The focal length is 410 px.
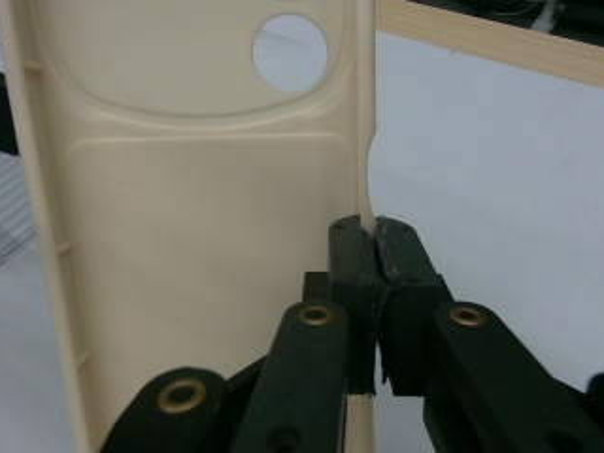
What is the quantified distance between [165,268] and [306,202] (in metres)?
0.04

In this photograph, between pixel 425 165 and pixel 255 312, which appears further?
pixel 425 165

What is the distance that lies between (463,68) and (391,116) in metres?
0.08

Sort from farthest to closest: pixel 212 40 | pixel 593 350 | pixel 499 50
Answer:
pixel 499 50
pixel 593 350
pixel 212 40

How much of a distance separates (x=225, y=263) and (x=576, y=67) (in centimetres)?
37.8

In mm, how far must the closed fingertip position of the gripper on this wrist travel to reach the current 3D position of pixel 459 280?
125

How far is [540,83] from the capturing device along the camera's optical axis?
29.4cm

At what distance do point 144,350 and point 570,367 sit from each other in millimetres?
186

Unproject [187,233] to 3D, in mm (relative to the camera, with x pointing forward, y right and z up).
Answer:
(94, -25, -1)

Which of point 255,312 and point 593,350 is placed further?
point 593,350

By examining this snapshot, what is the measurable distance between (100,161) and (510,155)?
9.72 inches

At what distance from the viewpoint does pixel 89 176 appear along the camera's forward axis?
0.09m

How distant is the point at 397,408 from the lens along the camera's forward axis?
18.3 cm

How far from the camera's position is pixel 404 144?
0.905 ft

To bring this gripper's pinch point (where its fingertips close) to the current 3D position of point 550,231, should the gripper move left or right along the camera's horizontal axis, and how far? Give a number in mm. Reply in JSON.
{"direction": "right", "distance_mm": 125}

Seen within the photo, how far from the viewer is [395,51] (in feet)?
1.11

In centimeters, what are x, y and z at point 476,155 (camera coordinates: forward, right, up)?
(26.2, 11.5, 4.7)

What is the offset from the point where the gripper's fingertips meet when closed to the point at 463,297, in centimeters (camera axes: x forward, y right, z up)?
(9.7, 6.7, -3.1)

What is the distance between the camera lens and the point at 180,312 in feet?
0.32

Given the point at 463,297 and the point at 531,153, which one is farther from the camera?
the point at 531,153

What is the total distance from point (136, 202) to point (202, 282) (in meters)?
0.02

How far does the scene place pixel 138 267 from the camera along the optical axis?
0.317ft

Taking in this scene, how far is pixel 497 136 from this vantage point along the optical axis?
27.0 centimetres

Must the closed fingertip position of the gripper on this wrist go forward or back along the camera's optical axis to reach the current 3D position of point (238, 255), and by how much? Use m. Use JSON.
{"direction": "back", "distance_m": 0.018}

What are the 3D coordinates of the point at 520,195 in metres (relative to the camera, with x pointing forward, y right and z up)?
(0.240, 0.133, 0.019)

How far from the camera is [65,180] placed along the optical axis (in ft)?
0.31

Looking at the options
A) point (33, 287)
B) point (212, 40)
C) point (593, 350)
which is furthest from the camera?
point (33, 287)
